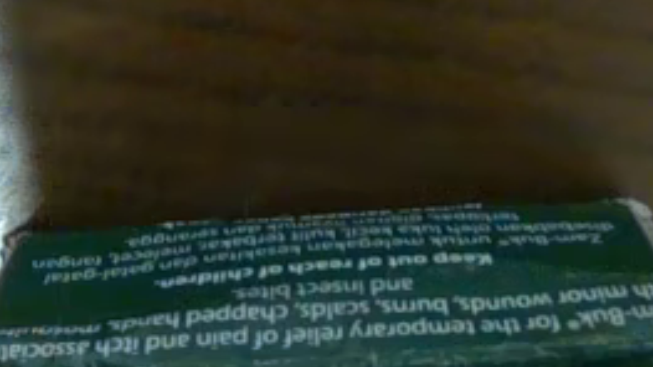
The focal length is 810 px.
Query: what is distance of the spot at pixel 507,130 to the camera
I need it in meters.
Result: 0.077 meters
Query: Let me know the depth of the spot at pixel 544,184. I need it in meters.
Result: 0.080 meters
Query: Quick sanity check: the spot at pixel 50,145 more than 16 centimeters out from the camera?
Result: Nope
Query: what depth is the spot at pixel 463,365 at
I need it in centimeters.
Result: 6.0 centimeters
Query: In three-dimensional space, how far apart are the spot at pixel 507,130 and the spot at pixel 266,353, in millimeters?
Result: 33 millimeters
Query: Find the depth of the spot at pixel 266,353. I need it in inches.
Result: 2.4 inches
